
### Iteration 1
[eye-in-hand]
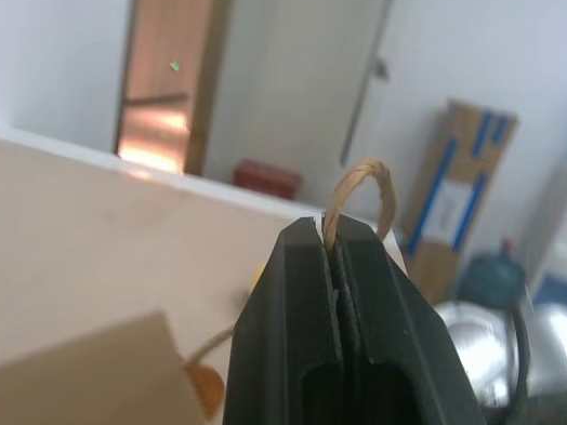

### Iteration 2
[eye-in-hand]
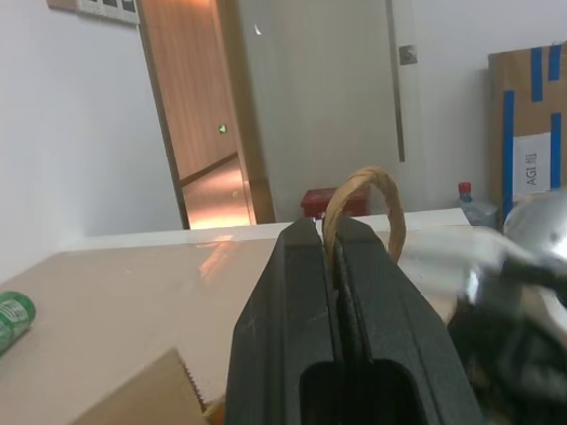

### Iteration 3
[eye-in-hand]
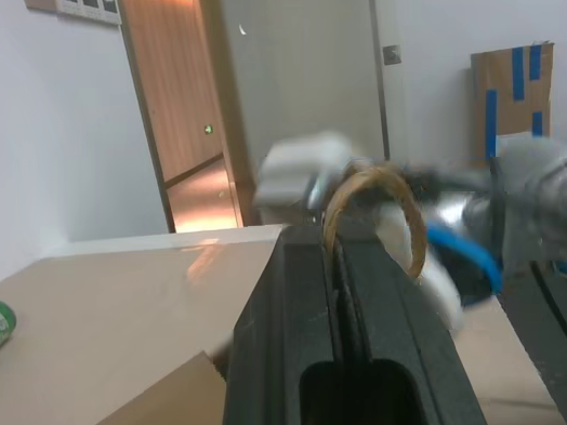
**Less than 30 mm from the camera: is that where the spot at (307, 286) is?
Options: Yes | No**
No

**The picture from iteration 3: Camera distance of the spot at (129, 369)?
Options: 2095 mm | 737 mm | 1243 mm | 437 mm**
437 mm

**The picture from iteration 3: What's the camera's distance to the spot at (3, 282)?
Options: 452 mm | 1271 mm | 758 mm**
758 mm

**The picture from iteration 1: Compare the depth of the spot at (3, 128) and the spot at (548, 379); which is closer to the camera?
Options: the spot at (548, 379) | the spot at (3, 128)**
the spot at (548, 379)

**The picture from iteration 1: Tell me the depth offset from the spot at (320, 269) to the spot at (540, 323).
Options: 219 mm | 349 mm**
219 mm

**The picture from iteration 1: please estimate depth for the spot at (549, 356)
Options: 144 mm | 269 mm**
269 mm

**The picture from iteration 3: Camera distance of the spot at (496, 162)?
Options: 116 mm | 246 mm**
246 mm

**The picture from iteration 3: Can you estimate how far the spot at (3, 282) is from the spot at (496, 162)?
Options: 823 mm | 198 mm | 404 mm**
823 mm

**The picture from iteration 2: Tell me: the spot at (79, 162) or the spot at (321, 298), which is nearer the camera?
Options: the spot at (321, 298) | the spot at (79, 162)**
the spot at (321, 298)

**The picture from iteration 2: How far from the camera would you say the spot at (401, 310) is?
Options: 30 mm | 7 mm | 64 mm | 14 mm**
64 mm

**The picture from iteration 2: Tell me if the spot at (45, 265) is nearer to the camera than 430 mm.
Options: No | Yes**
No

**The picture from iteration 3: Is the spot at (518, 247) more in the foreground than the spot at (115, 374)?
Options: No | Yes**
Yes

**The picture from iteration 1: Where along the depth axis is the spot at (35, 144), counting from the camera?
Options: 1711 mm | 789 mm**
789 mm

